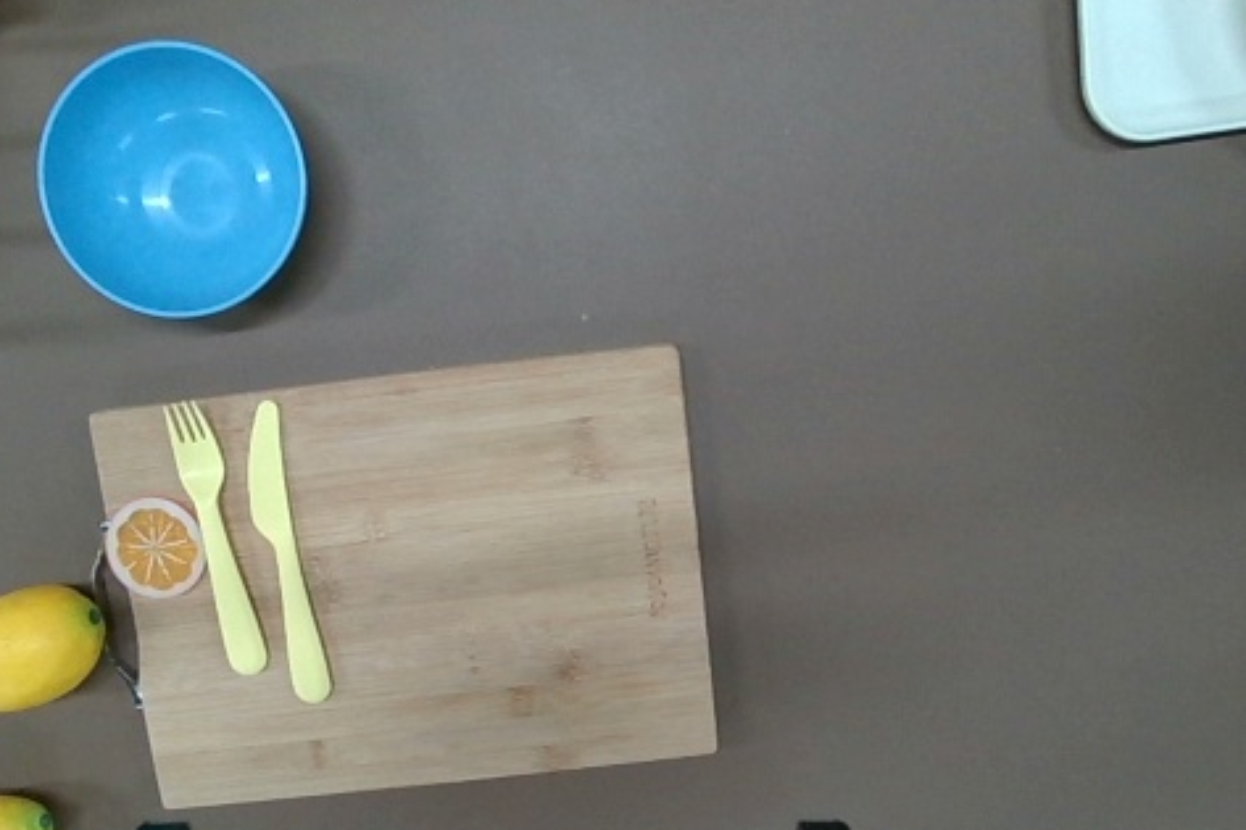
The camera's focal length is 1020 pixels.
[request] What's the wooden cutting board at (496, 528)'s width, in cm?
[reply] 32.2 cm.
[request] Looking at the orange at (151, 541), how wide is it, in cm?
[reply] 5.4 cm.
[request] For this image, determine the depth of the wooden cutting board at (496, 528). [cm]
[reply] 57.7 cm.
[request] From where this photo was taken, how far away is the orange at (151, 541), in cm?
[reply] 57.3 cm.
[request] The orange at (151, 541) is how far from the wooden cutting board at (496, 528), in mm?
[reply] 194 mm.
